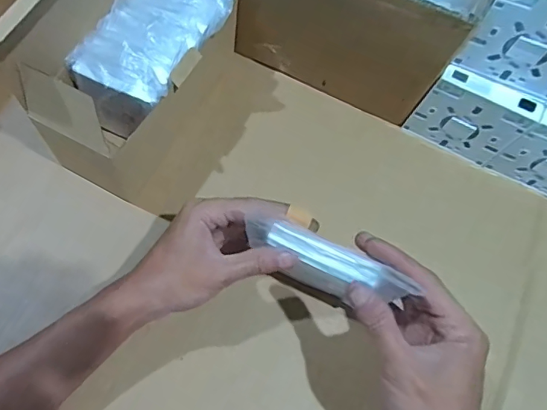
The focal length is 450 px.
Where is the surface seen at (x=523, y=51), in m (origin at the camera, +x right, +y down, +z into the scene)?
(0.194, -0.124, 0.402)

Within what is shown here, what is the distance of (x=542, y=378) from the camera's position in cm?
44.3

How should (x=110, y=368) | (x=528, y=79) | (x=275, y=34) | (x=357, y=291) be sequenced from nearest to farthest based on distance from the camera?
(x=357, y=291) < (x=110, y=368) < (x=528, y=79) < (x=275, y=34)

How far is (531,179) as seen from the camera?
49.0cm

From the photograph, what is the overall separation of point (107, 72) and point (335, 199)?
0.816ft

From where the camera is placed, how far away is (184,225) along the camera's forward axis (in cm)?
33.7

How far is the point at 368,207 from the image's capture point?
0.462m

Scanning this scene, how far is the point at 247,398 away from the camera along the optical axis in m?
0.387

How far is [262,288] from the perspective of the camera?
0.417 metres

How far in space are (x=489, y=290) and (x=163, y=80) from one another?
1.142 feet

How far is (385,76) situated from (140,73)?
23.1cm

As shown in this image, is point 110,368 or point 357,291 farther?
point 110,368

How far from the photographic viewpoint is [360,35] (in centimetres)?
43.4

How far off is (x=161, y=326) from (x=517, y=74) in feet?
1.224

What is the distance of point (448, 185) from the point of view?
478 mm

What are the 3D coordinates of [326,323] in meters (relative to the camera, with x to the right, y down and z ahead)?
(0.043, 0.105, 0.416)

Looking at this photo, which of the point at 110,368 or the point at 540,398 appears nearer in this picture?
the point at 110,368

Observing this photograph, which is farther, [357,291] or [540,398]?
[540,398]

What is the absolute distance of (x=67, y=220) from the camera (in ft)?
1.406

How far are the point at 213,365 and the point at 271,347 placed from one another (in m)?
0.053

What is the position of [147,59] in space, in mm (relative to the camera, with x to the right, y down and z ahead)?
(-112, -128, 378)

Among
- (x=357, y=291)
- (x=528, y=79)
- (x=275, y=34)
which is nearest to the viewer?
(x=357, y=291)

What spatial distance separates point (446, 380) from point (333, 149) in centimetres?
25.0
